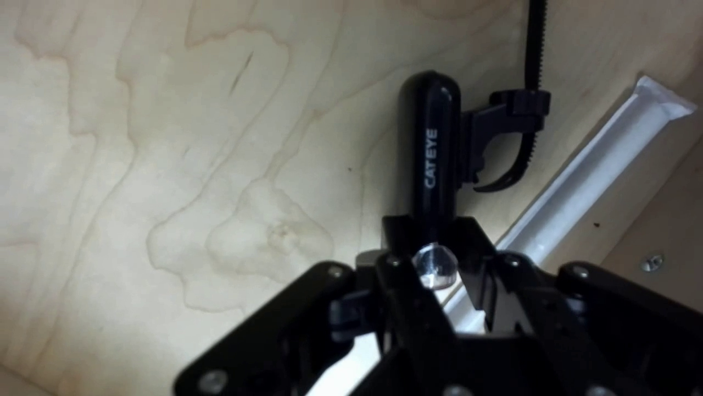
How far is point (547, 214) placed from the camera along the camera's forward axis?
18.8 cm

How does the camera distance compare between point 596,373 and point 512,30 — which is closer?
point 596,373

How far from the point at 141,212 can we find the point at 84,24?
88mm

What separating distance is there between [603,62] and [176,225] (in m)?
0.21

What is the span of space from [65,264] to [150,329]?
52 millimetres

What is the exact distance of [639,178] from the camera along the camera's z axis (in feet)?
0.61

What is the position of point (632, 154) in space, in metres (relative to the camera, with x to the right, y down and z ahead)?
(0.124, -0.020, 0.180)

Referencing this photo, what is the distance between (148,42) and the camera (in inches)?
7.20

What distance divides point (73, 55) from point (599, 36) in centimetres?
23.7

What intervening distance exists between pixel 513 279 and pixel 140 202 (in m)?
0.17

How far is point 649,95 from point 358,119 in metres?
0.13

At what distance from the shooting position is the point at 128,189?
193 mm

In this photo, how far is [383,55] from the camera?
0.597ft

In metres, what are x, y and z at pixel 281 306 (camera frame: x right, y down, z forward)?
(-0.019, 0.028, 0.104)

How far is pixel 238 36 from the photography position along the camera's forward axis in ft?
0.60

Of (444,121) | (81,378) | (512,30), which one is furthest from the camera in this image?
(81,378)

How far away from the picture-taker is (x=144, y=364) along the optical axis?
0.681ft

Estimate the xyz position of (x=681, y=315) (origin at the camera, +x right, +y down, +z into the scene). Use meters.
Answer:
(0.081, 0.029, 0.100)

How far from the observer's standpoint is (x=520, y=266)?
4.89 inches

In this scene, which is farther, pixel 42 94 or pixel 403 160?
pixel 42 94

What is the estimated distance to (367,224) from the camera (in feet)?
0.64

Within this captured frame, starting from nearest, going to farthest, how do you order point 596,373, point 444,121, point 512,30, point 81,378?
point 596,373 → point 444,121 → point 512,30 → point 81,378

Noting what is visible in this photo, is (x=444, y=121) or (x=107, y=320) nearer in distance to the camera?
(x=444, y=121)
